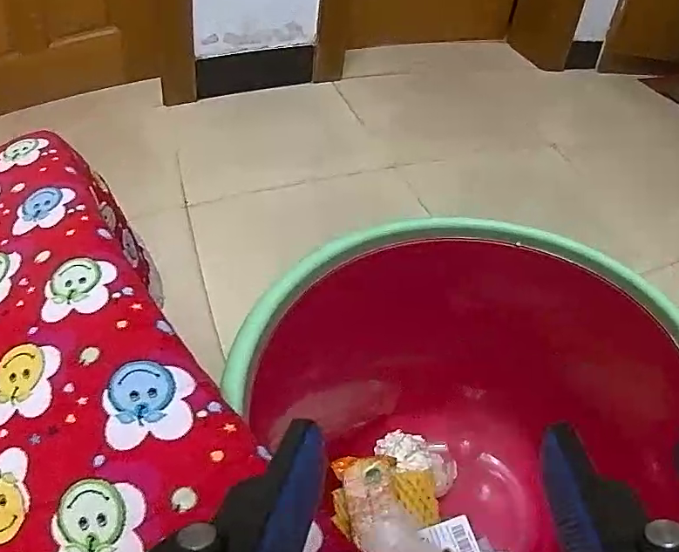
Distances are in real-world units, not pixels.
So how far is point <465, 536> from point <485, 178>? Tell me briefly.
The distance is about 1.1 m.
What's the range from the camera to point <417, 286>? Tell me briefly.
The camera is 0.3 m from point <417, 286>.
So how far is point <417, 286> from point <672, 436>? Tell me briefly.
About 0.2 m.
